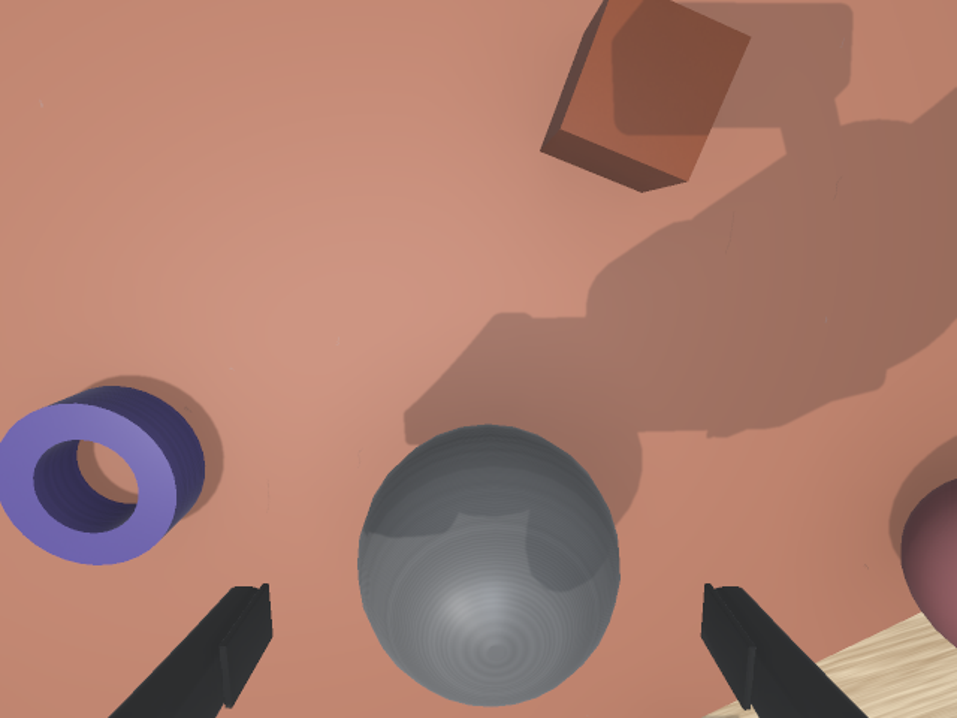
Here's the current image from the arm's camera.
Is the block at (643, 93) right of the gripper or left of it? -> right
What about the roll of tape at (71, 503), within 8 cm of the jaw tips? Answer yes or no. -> no
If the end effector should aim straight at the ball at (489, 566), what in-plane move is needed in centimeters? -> 0.1 cm right; 0.7 cm up
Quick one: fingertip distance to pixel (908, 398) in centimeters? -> 17.3 cm
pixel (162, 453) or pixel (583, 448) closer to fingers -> pixel (583, 448)
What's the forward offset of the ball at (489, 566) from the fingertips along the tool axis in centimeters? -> 0.5 cm
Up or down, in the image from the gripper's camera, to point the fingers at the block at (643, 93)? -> up
